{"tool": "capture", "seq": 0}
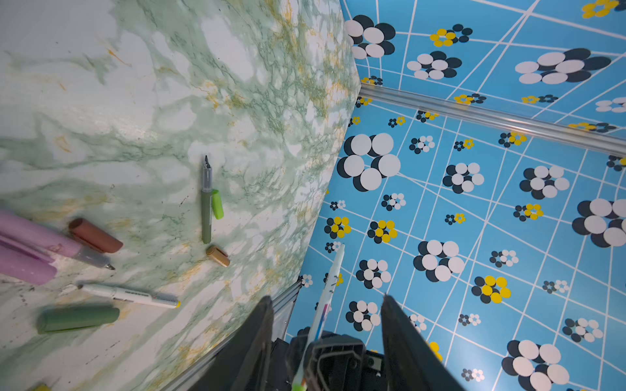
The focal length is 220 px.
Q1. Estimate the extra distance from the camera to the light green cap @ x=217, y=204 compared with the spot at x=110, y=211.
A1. about 10.5 cm

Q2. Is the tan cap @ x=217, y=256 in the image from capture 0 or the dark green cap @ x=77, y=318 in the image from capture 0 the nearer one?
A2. the dark green cap

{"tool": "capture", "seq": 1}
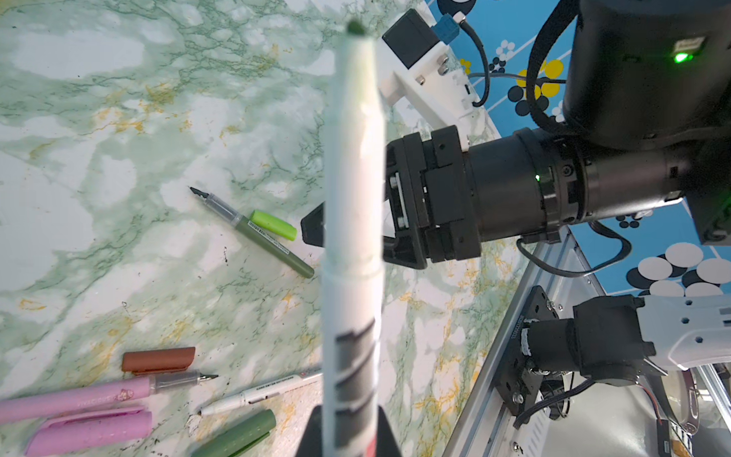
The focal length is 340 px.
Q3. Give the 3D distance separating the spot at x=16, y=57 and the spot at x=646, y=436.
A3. about 97.8 cm

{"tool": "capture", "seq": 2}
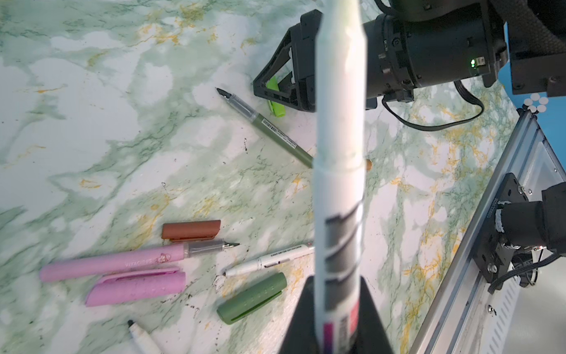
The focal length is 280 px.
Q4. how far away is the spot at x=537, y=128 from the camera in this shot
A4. about 53.5 cm

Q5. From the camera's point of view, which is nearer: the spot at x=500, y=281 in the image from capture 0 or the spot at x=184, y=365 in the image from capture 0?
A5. the spot at x=184, y=365 in the image from capture 0

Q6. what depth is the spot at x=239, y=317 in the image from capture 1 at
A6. about 26.0 cm

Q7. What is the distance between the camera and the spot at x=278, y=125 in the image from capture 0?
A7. about 39.5 cm

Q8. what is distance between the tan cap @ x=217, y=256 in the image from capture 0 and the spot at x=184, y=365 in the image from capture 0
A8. about 18.6 cm

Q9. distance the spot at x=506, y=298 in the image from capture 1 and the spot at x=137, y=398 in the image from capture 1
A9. about 45.5 cm

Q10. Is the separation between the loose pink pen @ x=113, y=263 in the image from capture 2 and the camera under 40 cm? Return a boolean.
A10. true

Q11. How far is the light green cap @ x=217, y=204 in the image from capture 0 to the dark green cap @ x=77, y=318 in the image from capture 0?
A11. about 15.4 cm

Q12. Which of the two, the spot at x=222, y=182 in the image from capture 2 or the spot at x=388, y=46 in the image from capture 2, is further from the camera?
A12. the spot at x=222, y=182 in the image from capture 2

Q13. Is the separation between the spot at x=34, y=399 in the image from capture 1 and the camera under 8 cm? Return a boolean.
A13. false

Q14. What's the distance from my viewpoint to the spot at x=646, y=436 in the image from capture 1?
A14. about 64.7 cm

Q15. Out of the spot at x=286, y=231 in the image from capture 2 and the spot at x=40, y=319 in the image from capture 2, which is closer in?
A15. the spot at x=40, y=319 in the image from capture 2

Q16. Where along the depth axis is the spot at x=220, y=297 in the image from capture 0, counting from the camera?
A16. about 39.3 cm

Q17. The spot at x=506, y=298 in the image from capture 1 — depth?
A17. about 50.0 cm

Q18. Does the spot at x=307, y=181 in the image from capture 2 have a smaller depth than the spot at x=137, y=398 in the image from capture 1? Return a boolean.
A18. false

